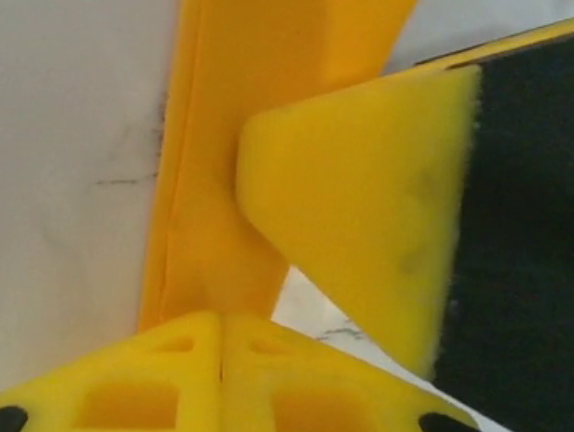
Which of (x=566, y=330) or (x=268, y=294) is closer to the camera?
(x=566, y=330)

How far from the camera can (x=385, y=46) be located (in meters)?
0.116

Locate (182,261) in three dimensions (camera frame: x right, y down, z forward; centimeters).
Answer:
(-1.5, 0.7, 9.1)

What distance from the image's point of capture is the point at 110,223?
0.082m

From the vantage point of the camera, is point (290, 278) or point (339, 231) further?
point (290, 278)

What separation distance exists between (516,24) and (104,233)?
11.6 cm

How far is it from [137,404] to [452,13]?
10.3cm

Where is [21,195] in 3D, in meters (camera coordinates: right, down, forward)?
(-0.033, -0.002, 0.073)

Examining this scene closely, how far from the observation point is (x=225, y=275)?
0.316ft

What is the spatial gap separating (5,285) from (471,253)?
54mm

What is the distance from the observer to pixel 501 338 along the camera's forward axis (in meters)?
0.068

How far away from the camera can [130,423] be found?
0.074 meters

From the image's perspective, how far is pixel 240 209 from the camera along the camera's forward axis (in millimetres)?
97

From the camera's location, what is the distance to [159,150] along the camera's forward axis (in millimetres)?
86

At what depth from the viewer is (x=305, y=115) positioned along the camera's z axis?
80 millimetres

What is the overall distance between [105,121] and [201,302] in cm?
3.2

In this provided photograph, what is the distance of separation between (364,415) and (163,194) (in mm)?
40

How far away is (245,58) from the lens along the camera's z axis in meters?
0.093

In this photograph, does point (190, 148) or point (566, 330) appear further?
point (190, 148)

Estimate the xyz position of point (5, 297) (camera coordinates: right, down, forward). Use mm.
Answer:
(-35, 10, 74)

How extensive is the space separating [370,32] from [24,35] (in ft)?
0.211
